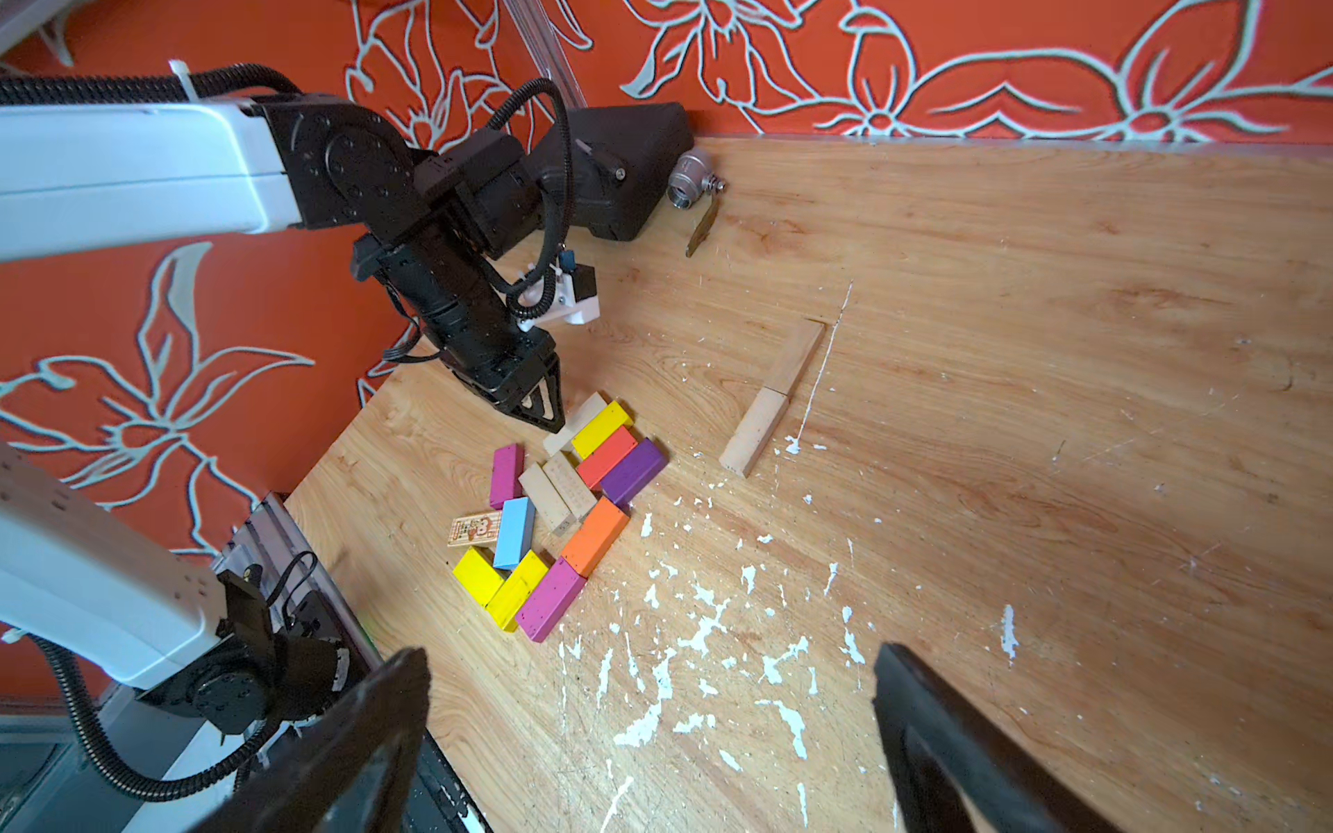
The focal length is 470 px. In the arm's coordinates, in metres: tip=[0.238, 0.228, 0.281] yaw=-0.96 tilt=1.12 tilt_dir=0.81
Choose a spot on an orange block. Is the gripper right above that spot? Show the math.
Orange block: at (604, 525)
Going straight down, the gripper lands at: (815, 734)
Offset right in the image ≈ -0.149 m
Offset up in the image ≈ 0.145 m
Image right, in the arm's axes = (cos(yaw), sin(yaw)) = (cos(-0.96), sin(-0.96)) = (0.574, -0.819)
Image up, in the arm's axes = (-sin(yaw), cos(yaw)) = (0.819, 0.574)
Move = offset right * image right + offset up * image up = -0.149 * (0.574, -0.819) + 0.145 * (0.819, 0.574) = (0.033, 0.205) m
Goal = tip + move = (0.238, 0.228) + (0.033, 0.205) = (0.271, 0.433) m
Length of the move = sqrt(0.033^2 + 0.205^2) = 0.208 m
Lined up (within 0.02 m)? 0.208 >= 0.02, so no
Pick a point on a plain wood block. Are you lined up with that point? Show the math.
Plain wood block: at (757, 426)
Going straight down, the gripper lands at: (815, 734)
Offset right in the image ≈ -0.007 m
Offset up in the image ≈ 0.206 m
Image right, in the arm's axes = (cos(yaw), sin(yaw)) = (cos(-0.96), sin(-0.96)) = (0.574, -0.819)
Image up, in the arm's axes = (-sin(yaw), cos(yaw)) = (0.819, 0.574)
Move = offset right * image right + offset up * image up = -0.007 * (0.574, -0.819) + 0.206 * (0.819, 0.574) = (0.165, 0.124) m
Goal = tip + move = (0.238, 0.228) + (0.165, 0.124) = (0.403, 0.352) m
Length of the move = sqrt(0.165^2 + 0.124^2) = 0.206 m
Lined up (within 0.02 m)? 0.206 >= 0.02, so no
